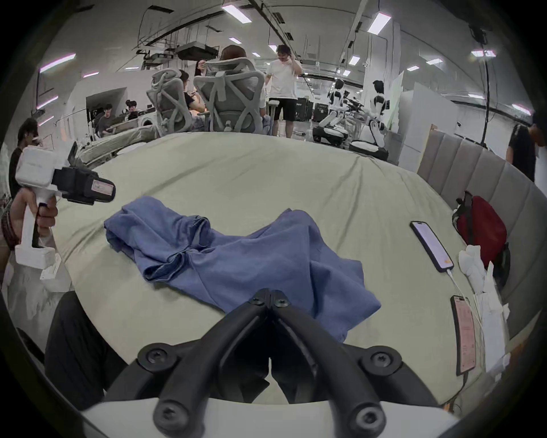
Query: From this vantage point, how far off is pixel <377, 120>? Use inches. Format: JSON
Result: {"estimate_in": 77.7}
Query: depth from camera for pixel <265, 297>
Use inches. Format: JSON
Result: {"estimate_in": 3.7}
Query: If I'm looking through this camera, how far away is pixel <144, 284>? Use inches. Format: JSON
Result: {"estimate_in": 6.5}
